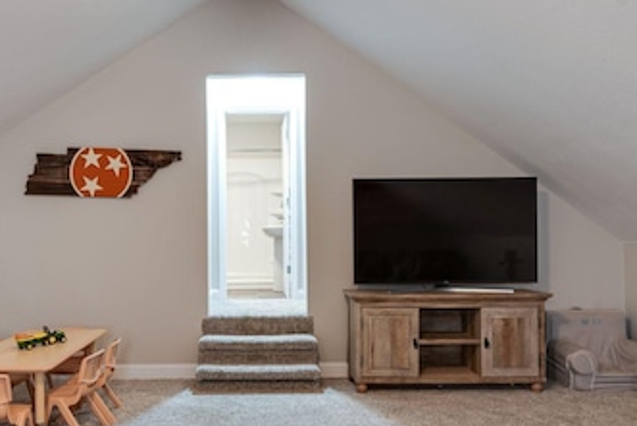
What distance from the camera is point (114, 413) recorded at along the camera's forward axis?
324cm

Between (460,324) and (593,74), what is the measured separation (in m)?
2.24

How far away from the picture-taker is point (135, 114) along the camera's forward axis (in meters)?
4.27

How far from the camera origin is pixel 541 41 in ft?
9.54

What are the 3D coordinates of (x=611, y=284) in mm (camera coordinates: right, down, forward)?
(2471, 638, 4652)

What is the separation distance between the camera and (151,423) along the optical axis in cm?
307

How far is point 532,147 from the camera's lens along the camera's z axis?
4.06m

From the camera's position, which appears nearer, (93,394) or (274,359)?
(93,394)

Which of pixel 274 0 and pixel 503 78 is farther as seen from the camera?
pixel 274 0

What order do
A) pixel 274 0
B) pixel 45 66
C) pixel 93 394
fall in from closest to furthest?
pixel 93 394
pixel 45 66
pixel 274 0

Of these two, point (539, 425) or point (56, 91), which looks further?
point (56, 91)

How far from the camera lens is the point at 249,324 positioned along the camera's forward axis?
13.8 feet

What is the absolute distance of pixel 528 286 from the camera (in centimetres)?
456

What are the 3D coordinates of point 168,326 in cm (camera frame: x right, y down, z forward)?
(-128, 96, 414)

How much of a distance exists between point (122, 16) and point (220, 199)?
181 centimetres

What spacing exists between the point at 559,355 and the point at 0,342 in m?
4.13

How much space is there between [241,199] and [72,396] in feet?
14.2

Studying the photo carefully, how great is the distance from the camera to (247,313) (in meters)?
4.36

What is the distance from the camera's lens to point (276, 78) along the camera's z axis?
15.1ft

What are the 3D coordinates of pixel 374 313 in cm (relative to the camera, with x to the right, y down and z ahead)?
(40, 78, 391)

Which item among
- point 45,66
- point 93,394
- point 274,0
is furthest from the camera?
point 274,0

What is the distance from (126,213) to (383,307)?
224 centimetres

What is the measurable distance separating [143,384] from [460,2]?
3442 mm
